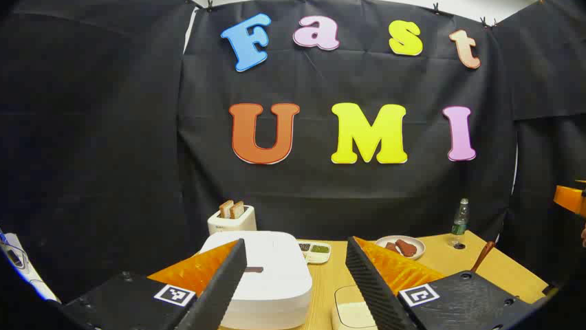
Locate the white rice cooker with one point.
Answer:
(267, 280)

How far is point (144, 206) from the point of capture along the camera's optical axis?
742 mm

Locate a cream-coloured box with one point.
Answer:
(354,321)

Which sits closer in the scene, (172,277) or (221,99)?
(172,277)

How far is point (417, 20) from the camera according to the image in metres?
0.761

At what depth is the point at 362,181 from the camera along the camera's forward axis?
88.7cm

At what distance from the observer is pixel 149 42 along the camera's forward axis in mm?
655

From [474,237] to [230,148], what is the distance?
3.682 ft

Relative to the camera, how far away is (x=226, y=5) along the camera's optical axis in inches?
33.86

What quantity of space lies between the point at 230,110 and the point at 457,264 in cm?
110.0

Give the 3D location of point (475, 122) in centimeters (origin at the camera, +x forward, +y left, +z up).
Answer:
(73.5, -84.2, 20.2)

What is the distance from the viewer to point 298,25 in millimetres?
860

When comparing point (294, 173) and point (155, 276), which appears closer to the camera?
point (155, 276)

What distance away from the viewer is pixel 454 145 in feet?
2.565

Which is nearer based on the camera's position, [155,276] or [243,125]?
[155,276]

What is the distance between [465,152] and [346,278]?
789 millimetres

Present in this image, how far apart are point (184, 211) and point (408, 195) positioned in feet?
3.332

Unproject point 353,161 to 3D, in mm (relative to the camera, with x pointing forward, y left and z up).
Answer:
(888, -250, 15)

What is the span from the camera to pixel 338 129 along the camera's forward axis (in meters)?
0.886
